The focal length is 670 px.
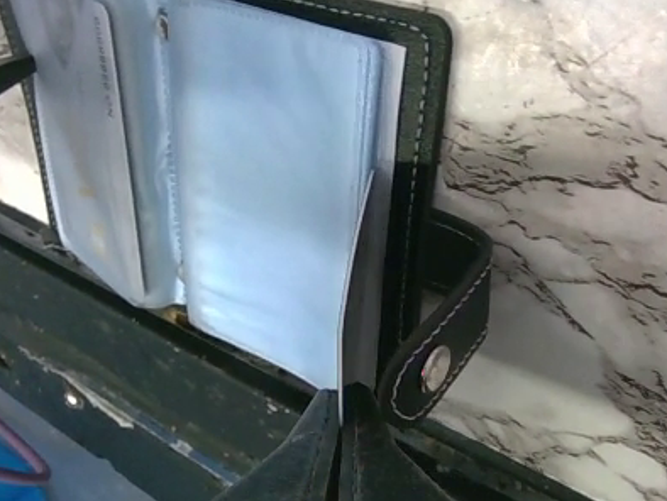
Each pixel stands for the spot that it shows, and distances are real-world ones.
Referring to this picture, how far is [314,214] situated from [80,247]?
0.353ft

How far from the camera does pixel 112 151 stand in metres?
0.192

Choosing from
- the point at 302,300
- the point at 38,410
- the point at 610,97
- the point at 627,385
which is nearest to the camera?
the point at 610,97

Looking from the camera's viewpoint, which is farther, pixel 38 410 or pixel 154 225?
pixel 38 410

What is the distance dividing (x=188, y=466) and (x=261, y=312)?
141 mm

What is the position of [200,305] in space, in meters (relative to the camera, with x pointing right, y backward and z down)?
(-0.039, -0.201, 0.017)

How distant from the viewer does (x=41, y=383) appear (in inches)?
14.48

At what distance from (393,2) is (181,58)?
59mm

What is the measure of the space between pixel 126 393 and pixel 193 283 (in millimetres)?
140

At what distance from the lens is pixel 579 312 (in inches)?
5.40

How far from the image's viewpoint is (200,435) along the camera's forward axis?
284 millimetres

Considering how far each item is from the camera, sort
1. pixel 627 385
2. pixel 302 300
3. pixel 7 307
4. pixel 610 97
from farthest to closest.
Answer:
pixel 7 307
pixel 302 300
pixel 627 385
pixel 610 97

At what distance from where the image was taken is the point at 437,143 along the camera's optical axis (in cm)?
14.0

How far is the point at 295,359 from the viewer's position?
0.619 ft

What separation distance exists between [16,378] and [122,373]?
0.126 metres

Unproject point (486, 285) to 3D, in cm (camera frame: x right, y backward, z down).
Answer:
(3.2, -13.8, 0.7)

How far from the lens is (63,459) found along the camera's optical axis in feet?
1.357

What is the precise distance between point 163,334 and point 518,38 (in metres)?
0.192

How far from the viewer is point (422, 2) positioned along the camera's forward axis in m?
0.131

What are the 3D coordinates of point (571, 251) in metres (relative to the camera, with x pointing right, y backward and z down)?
(0.048, -0.132, 0.000)

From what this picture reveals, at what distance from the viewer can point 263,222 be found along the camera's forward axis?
0.566ft

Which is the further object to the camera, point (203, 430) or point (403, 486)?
point (203, 430)

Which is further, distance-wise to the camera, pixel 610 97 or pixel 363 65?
pixel 363 65
